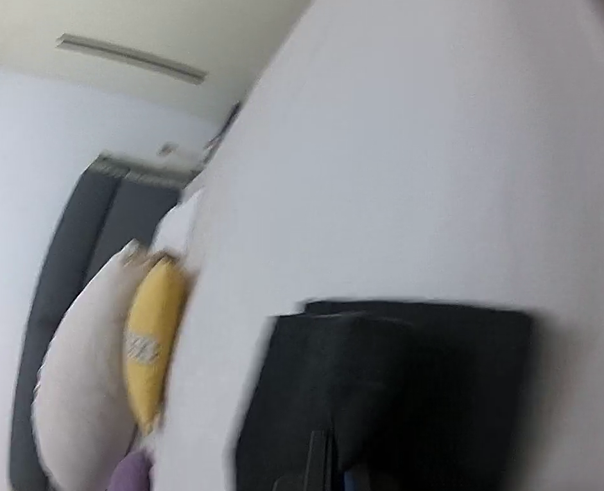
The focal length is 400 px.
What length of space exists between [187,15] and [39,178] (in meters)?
1.230

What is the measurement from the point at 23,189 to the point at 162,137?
90.6 cm

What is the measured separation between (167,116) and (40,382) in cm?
175.1

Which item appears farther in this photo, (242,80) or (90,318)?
(242,80)

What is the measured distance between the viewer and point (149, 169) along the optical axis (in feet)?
7.161

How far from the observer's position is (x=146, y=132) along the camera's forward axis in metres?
2.287

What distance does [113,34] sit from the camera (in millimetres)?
1982

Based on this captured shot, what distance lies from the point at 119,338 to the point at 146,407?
38.5 cm

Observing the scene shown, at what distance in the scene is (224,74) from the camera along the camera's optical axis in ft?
7.677

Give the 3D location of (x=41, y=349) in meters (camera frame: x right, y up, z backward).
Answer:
(-1.318, -0.433, -1.621)

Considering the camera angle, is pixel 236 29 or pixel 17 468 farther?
pixel 236 29

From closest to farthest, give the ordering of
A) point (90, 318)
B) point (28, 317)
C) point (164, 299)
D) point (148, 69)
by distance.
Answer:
1. point (164, 299)
2. point (90, 318)
3. point (28, 317)
4. point (148, 69)

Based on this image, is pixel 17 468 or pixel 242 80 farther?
pixel 242 80

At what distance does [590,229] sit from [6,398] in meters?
2.268

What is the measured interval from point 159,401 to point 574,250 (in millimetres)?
932

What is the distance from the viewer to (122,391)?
116.4 centimetres

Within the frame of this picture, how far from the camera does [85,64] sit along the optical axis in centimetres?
210.3

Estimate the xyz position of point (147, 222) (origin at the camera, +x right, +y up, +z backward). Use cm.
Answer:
(-84.0, 15.5, -205.5)

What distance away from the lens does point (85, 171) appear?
6.638 feet

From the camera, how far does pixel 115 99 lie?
7.369 ft

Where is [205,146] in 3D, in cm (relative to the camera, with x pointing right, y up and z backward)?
(-61.4, 64.7, -243.5)

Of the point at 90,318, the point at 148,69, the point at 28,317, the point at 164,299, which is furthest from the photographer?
the point at 148,69

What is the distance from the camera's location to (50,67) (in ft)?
6.697
